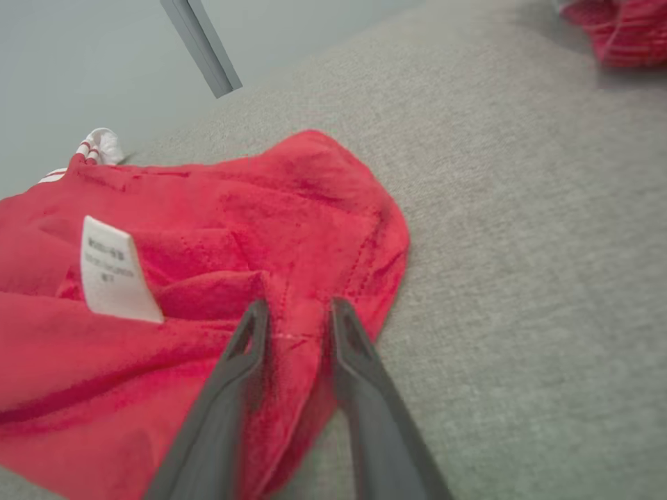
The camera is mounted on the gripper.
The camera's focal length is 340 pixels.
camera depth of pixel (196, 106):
63.9 cm
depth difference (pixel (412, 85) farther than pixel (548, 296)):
9.5 cm
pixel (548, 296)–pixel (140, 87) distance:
71.8 cm
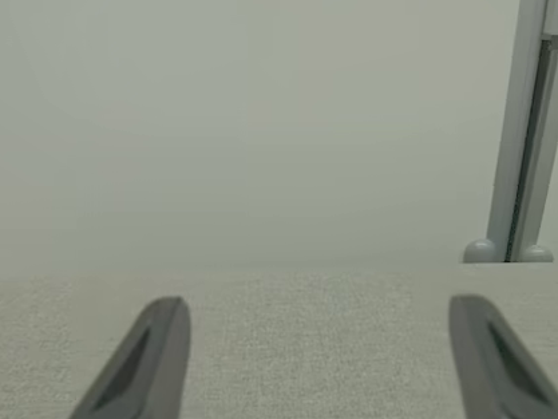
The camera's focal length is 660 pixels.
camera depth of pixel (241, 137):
75.7 cm
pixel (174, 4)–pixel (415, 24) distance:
25.1 cm
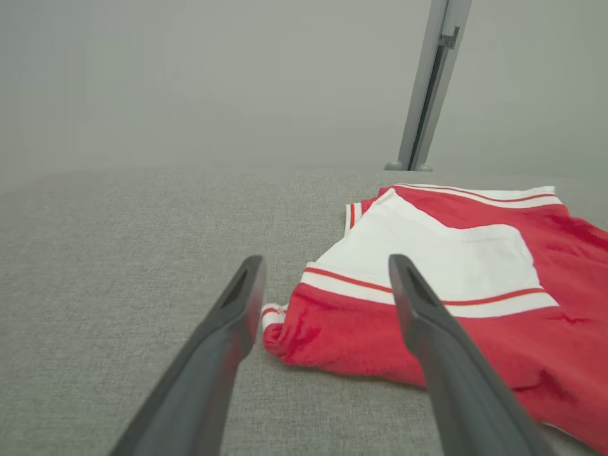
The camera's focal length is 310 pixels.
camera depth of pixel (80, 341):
18.4 cm
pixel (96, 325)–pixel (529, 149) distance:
80.1 cm
